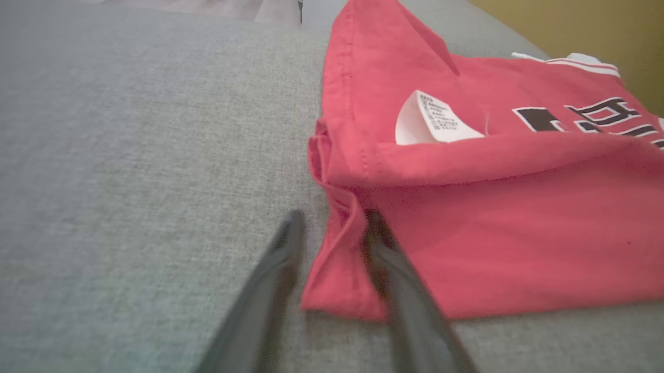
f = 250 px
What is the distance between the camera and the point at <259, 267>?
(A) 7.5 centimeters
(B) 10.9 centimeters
(A) 7.5 centimeters

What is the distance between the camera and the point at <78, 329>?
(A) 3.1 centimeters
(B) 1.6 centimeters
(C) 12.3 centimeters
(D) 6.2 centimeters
(D) 6.2 centimeters

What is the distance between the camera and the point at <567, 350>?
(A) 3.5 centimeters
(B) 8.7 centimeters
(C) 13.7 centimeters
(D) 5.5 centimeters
(B) 8.7 centimeters

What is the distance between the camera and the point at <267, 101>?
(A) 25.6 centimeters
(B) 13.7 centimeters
(B) 13.7 centimeters

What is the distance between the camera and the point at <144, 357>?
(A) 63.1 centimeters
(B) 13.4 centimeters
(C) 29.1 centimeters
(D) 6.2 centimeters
(D) 6.2 centimeters

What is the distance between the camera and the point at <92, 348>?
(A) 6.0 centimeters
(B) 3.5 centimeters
(A) 6.0 centimeters

